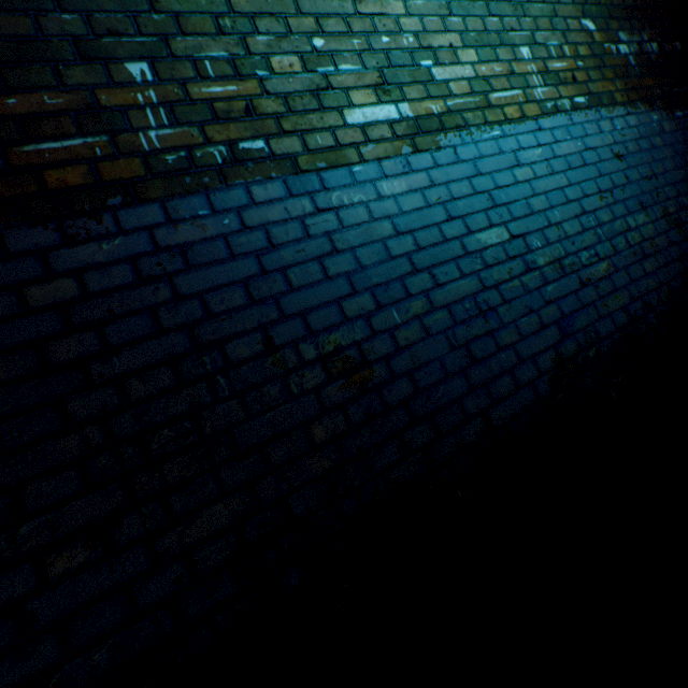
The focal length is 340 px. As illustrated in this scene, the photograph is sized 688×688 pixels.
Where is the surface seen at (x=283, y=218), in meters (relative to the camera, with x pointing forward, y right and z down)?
(1.36, -0.24, -0.50)

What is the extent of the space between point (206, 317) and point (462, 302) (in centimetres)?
107

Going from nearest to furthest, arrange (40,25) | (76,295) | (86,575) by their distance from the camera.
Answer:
(86,575) → (76,295) → (40,25)

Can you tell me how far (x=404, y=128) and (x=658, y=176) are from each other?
1.93 m

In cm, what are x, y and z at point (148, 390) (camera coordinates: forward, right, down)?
(108, -61, 15)

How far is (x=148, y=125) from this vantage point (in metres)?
1.26

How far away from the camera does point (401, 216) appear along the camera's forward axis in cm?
155

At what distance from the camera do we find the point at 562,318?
1716 millimetres

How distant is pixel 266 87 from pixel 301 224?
24.8 inches

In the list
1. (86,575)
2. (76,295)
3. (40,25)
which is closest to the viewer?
(86,575)

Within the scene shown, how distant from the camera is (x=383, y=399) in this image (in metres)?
1.32

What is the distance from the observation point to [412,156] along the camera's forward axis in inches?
65.0

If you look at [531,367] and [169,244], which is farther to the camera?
[531,367]

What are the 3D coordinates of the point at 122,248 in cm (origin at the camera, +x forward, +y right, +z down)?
(115, -74, -32)

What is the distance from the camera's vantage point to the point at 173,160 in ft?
4.16

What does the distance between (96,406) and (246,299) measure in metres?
0.56

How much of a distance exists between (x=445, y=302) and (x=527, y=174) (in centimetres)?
100

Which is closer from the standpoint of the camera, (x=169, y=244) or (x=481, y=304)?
(x=169, y=244)

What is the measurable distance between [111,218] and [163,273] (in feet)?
0.82

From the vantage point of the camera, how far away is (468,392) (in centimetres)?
144

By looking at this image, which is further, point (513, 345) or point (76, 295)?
point (513, 345)

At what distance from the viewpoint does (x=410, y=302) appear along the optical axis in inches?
57.4

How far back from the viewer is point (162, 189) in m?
1.23
